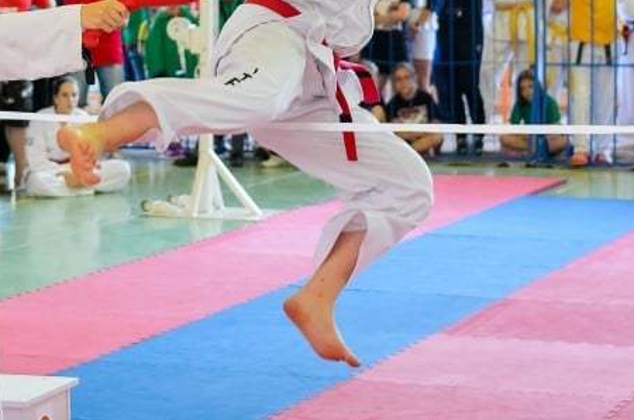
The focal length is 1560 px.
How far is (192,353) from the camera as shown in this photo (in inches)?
231

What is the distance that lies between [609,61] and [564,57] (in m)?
0.44

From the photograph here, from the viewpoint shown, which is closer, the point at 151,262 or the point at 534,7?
the point at 151,262

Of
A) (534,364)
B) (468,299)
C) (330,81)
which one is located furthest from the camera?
(468,299)

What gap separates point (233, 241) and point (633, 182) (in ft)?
11.6

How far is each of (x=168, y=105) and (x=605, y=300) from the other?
3519mm

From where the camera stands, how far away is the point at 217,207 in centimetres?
946

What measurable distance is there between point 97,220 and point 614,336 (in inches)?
156

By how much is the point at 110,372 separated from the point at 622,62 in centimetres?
691

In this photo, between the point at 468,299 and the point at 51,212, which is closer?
the point at 468,299

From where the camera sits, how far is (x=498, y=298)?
22.7 feet

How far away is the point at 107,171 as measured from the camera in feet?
34.2

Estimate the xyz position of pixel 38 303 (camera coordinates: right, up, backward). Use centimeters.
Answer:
(-122, -41, -683)

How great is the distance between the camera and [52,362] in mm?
5720

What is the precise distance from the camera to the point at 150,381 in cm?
545

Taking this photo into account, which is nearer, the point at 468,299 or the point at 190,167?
the point at 468,299

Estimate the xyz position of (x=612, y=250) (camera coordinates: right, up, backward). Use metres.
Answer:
(1.50, -0.20, -8.11)

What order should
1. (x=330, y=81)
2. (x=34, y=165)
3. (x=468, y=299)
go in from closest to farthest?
(x=330, y=81)
(x=468, y=299)
(x=34, y=165)

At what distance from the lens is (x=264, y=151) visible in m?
12.3

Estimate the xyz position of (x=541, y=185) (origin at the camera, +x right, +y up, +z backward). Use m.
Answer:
(1.48, 0.17, -10.49)

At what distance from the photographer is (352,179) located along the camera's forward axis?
14.7 feet

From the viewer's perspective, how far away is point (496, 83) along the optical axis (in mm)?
11903

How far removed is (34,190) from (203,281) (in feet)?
10.4
